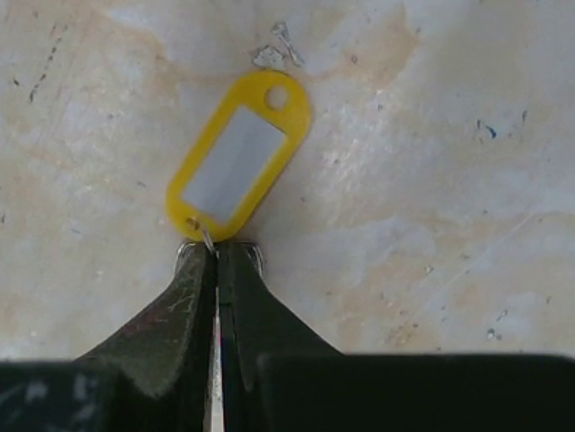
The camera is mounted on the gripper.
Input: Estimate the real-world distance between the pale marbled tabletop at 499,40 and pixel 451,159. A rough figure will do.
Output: ~0.03 m
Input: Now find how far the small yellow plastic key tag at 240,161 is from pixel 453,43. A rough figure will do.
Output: ~0.06 m
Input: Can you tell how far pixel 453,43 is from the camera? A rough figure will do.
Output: ~0.14 m
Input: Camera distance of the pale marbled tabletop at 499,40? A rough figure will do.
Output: ~0.14 m
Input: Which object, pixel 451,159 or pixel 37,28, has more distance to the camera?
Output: Pixel 451,159
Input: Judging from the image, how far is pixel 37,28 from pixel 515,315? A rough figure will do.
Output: ~0.15 m
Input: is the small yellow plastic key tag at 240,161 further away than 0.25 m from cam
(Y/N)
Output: N
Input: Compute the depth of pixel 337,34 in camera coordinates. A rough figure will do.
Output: ~0.14 m
